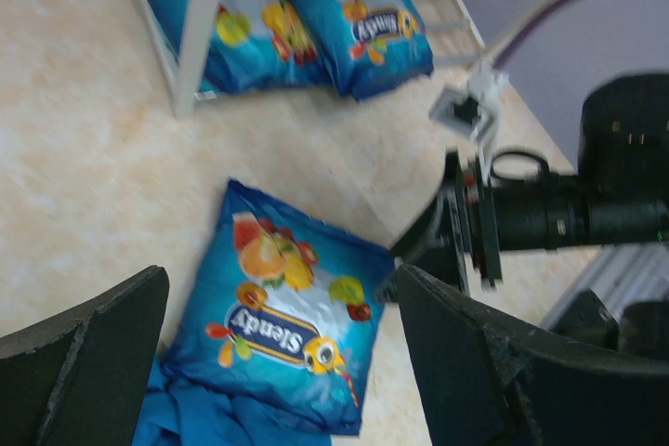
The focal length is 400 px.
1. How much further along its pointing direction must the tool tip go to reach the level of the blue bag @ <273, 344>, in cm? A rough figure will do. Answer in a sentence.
Depth-wise, along the approach, the blue bag @ <273, 344> lies in front of the fingers by 6 centimetres.
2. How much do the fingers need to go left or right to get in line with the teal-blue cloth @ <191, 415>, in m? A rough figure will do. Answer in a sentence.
Measured left/right from the fingertips, the teal-blue cloth @ <191, 415> sits 0.07 metres to the left.
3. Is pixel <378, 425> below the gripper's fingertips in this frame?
Yes.
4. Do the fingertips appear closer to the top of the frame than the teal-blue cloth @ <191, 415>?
Yes.
